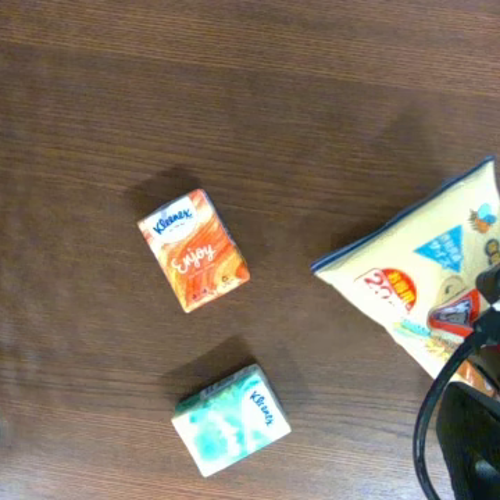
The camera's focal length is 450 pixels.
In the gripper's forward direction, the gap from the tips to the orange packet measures 219 millimeters.
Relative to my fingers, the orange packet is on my left.
